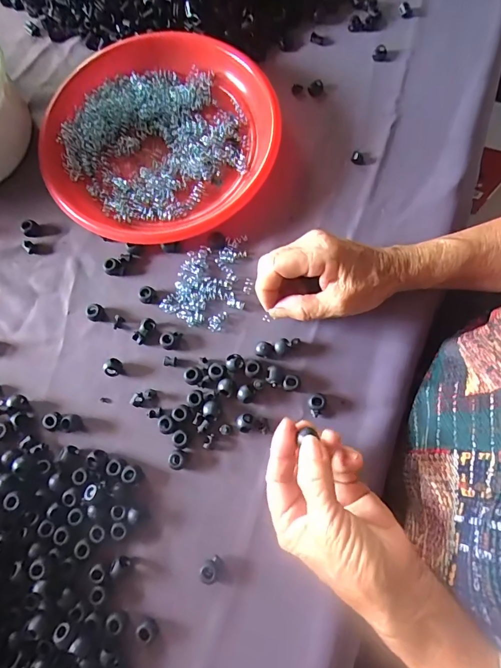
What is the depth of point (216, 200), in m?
0.366
